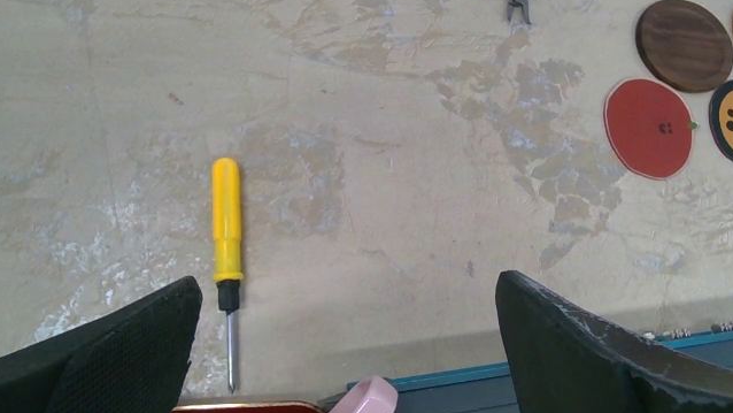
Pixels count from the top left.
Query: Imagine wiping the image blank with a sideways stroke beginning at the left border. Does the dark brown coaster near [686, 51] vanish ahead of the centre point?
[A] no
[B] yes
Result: [A] no
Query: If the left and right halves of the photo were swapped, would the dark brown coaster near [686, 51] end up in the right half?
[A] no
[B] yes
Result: [A] no
